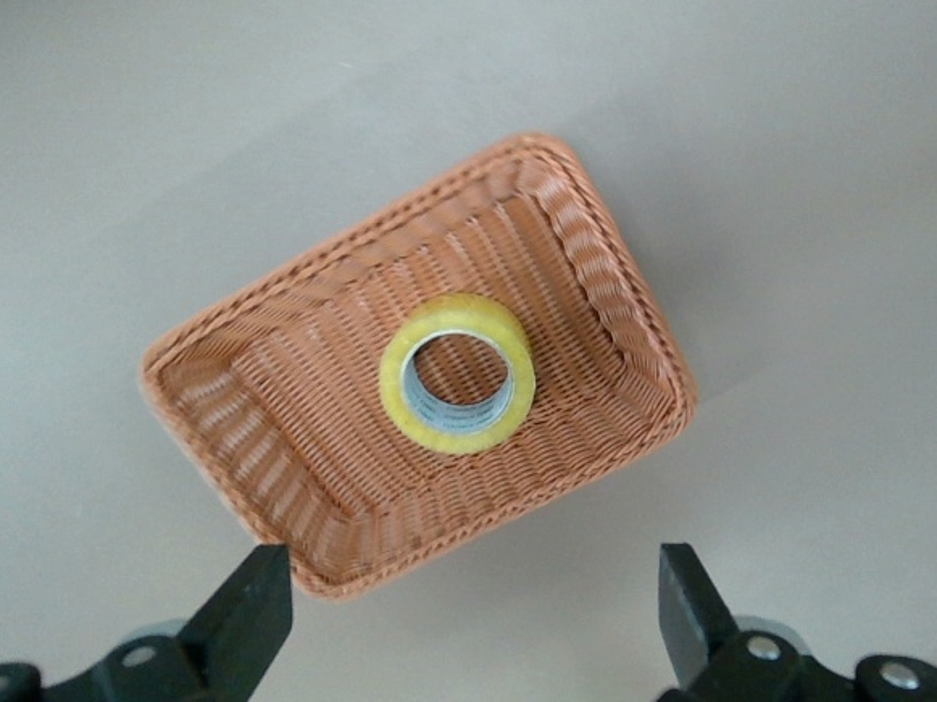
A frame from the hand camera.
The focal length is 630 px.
| tape pixel | 458,375 |
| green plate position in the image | Green plate not found. |
